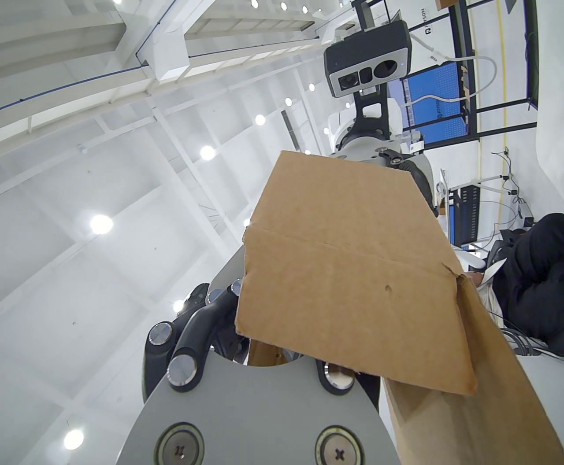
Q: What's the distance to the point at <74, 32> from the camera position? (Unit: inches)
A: 99.5 in
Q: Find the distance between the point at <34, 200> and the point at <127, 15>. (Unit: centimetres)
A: 288.0 cm
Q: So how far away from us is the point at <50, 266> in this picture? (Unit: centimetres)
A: 266.8 cm
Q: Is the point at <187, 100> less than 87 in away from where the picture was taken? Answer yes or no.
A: No
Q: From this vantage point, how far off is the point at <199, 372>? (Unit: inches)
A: 2.3 in
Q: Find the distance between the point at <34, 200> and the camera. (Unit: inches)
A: 103.2 in
